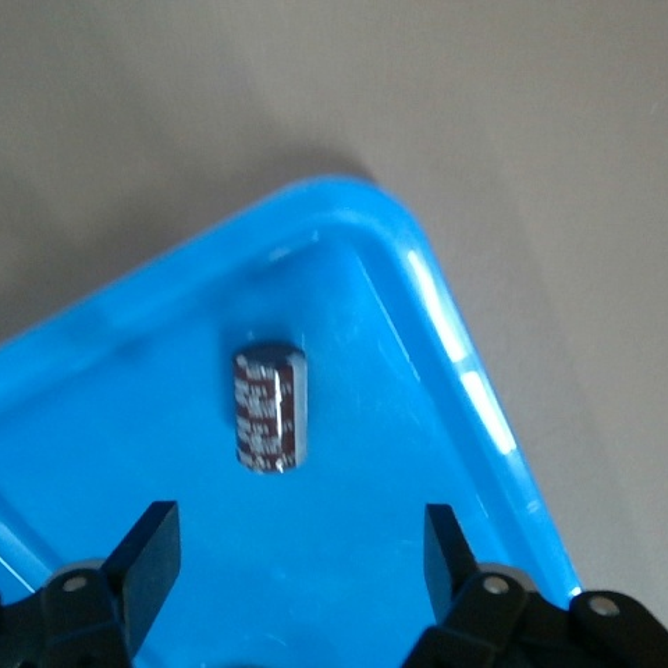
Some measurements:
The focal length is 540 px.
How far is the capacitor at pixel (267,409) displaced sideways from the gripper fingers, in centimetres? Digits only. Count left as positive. +1.5
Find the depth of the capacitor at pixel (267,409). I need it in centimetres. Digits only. 20.8
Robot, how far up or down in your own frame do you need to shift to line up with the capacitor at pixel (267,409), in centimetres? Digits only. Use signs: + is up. +3.1
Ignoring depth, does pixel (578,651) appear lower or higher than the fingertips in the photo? lower
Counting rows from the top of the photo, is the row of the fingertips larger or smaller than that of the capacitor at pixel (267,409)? larger
